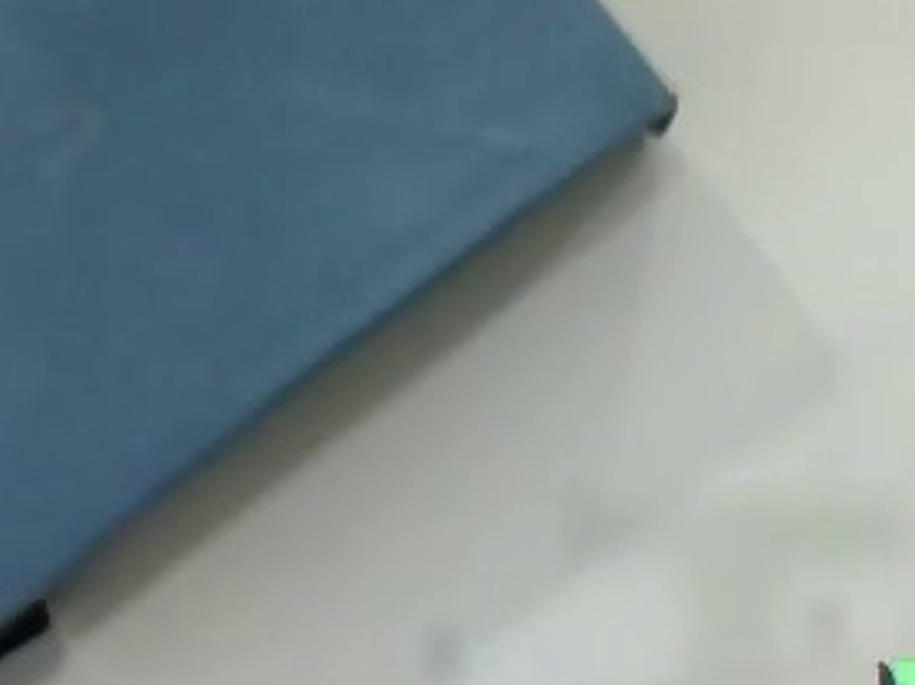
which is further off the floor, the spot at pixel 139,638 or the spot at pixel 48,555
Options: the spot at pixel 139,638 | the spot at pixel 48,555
the spot at pixel 48,555
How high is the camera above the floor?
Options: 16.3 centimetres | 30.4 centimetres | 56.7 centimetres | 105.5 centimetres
30.4 centimetres
